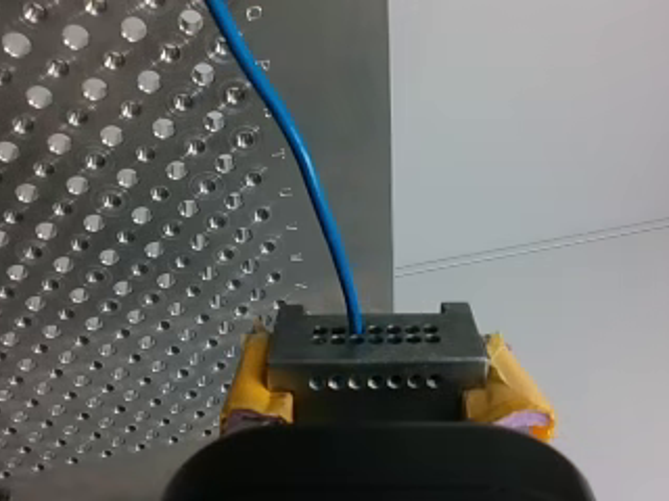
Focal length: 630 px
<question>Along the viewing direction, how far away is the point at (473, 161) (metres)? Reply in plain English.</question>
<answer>Looking through the camera, the point at (473, 161) is about 1.109 metres away.</answer>
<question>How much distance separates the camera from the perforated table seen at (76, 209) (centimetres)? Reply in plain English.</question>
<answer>The perforated table seen at (76, 209) sits 27.3 centimetres from the camera.</answer>
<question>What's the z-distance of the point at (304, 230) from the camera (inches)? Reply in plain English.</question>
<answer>Looking through the camera, the point at (304, 230) is about 11.8 inches away.</answer>
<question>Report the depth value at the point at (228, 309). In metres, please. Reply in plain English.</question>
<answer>In this image, the depth of the point at (228, 309) is roughly 0.326 metres.</answer>
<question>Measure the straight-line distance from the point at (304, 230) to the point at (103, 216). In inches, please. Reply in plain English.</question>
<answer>The point at (103, 216) lies at a distance from the point at (304, 230) of about 3.5 inches.</answer>
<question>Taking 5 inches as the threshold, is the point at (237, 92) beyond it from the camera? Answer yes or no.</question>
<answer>yes</answer>
